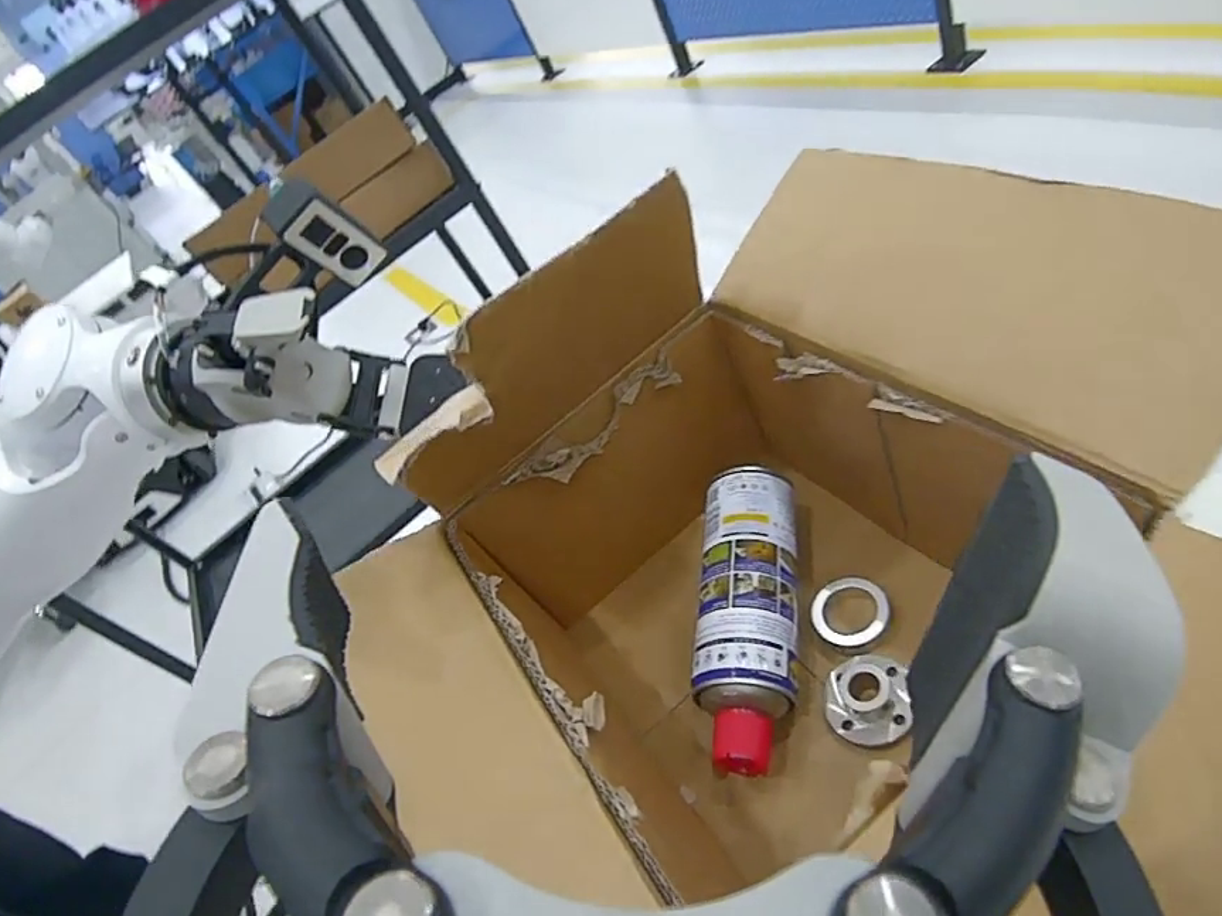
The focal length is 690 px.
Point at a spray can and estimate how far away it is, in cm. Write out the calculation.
Position in the image: (749, 589)
Endpoints: (742, 775), (749, 466)
Size in the image = sqrt((749 - 742)^2 + (775 - 466)^2) = 309 px
Physical size: about 19.7 cm
Distance = focal length * physical size / size in the image = 690 * 19.7 / 309 = 44.0 cm
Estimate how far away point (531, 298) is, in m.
0.397
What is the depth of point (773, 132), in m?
2.285
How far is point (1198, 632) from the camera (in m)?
0.212
